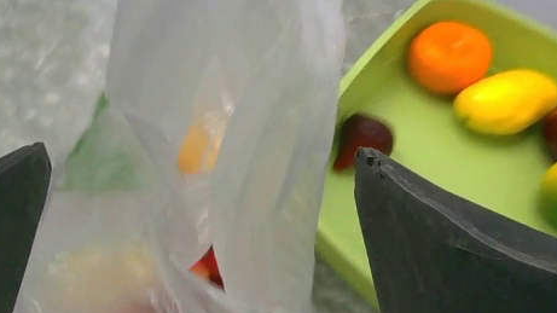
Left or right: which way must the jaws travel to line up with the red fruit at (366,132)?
Going by the photo, right.
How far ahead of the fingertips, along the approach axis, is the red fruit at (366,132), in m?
Something like 0.202 meters.
